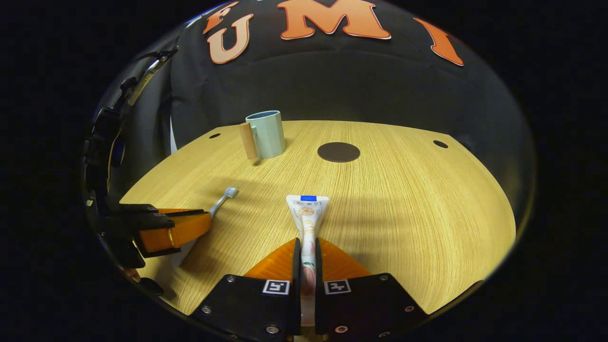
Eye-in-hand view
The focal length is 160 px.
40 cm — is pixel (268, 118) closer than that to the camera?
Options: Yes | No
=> Yes
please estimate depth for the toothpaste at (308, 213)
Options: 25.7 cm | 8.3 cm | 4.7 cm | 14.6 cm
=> 14.6 cm
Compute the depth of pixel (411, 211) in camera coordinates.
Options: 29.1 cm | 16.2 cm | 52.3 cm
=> 16.2 cm
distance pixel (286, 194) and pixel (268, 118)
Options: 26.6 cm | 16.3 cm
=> 16.3 cm
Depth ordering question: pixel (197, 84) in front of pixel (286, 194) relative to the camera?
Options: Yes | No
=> No
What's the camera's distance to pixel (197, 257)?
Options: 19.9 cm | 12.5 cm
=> 12.5 cm
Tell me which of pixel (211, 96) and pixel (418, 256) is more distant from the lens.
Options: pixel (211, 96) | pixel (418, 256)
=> pixel (211, 96)
